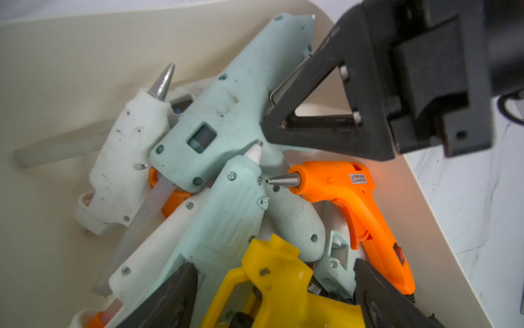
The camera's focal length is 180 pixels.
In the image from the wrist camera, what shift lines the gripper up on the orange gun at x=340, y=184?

Right: 5.0 cm, up: 1.6 cm

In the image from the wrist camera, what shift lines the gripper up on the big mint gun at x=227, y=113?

Left: 2.8 cm, up: 6.2 cm

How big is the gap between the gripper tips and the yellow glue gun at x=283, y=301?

About 1.8 cm

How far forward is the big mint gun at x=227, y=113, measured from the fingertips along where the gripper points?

About 5.6 cm

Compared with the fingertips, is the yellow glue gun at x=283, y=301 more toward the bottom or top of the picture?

Bottom

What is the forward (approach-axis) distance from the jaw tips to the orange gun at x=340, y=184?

About 5.0 cm

